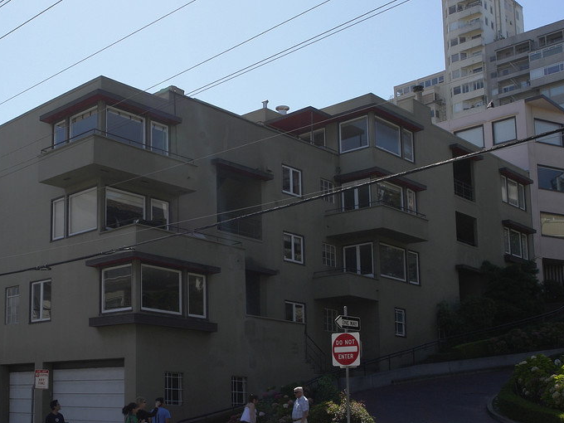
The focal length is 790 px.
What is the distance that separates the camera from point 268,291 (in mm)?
31289

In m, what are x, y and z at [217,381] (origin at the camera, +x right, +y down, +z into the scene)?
(-2.15, 5.68, 26.28)

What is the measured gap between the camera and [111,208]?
26207 mm

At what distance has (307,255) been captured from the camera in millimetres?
33888

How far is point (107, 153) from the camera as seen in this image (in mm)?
25380

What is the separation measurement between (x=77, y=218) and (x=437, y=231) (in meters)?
19.5

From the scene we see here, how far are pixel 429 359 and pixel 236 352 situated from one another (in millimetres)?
10771

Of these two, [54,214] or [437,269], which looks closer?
[54,214]

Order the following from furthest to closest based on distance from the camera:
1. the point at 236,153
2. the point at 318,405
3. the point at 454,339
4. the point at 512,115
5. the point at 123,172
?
the point at 512,115 > the point at 454,339 > the point at 236,153 > the point at 123,172 > the point at 318,405

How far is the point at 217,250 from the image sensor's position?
2716cm

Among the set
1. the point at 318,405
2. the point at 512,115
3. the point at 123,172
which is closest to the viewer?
the point at 318,405

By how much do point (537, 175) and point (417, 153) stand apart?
14829mm

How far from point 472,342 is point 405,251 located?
518cm

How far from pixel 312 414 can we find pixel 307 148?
17.1 metres

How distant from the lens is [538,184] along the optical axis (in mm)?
50186

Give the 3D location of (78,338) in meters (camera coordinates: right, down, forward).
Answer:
(-6.70, 4.19, 25.57)

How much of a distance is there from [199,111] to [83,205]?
20.1 feet

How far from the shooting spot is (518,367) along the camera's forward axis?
24.4m

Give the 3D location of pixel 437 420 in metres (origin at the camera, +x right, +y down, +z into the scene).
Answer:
(4.39, 5.92, 22.54)

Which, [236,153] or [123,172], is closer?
[123,172]

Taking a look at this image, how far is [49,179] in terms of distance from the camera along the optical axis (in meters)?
26.7

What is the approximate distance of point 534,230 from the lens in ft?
157
